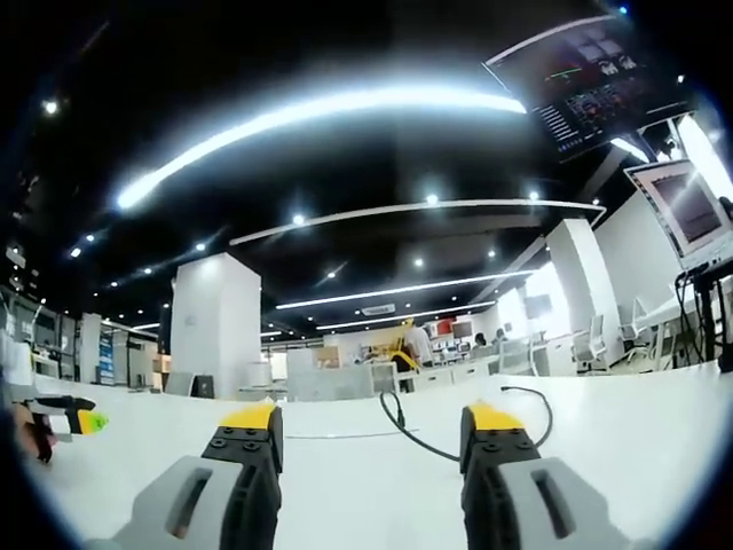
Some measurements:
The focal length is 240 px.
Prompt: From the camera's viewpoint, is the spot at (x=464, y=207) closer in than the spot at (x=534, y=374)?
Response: No

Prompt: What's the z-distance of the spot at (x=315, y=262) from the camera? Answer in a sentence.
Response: It's 423 centimetres away.

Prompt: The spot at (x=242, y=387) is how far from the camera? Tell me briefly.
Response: About 244 centimetres.

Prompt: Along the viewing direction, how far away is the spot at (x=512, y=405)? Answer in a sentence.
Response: I'd say 43 centimetres.

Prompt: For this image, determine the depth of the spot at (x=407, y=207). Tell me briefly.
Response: 284 centimetres.

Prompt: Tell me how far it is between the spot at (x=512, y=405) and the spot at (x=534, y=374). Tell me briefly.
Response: ~232 centimetres

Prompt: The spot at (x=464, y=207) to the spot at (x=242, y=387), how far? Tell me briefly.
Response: Best guess: 377 centimetres.

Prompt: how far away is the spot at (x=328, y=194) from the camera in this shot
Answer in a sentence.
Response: Its depth is about 273 centimetres.

